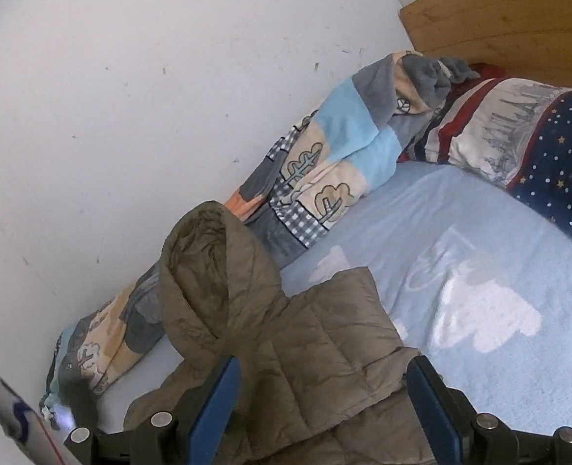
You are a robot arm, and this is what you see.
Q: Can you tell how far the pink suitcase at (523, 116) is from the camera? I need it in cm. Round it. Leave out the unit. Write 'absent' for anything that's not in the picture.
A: absent
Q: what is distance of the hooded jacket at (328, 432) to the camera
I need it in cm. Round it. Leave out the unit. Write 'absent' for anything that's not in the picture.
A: 24
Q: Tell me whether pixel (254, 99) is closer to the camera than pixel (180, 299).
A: nope
